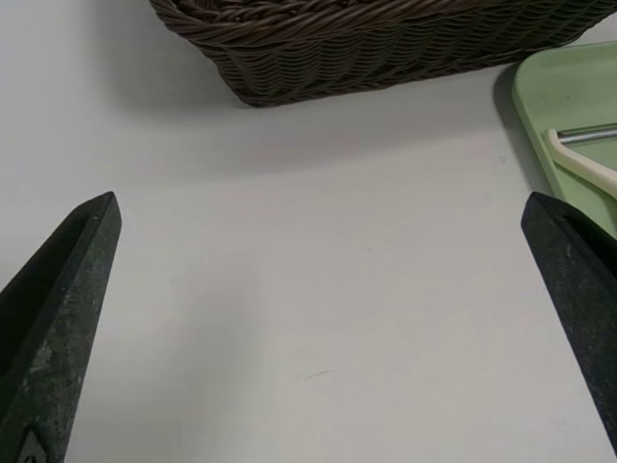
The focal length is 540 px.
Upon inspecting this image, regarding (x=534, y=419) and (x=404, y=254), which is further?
(x=404, y=254)

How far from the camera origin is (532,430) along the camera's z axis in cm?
25.9

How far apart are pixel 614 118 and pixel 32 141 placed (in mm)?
359

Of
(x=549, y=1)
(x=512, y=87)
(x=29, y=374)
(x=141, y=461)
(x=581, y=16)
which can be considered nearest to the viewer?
(x=29, y=374)

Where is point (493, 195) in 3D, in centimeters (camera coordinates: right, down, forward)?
(10.5, -2.1, 31.5)

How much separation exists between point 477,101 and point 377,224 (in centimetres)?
11.1

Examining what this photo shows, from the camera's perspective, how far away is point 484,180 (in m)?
0.319

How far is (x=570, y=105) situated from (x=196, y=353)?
10.57 inches

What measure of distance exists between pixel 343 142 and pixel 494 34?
0.106 m

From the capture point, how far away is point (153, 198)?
0.309 metres

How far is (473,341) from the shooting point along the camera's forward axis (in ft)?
0.909

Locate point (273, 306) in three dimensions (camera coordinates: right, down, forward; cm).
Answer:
(-1.9, 3.9, 28.3)

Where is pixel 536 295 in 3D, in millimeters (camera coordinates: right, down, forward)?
(118, 33, 289)

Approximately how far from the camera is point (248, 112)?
0.339 m

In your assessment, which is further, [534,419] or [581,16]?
[581,16]

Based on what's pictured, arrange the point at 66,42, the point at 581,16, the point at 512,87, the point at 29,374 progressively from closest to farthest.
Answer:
the point at 29,374, the point at 581,16, the point at 512,87, the point at 66,42

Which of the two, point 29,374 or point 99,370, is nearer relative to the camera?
point 29,374

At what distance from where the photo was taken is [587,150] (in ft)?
1.075

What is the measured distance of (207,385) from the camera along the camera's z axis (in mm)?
264

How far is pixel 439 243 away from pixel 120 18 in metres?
0.270

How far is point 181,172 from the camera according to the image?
318 millimetres

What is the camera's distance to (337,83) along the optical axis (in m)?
0.329

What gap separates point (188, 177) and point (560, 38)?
0.798 feet
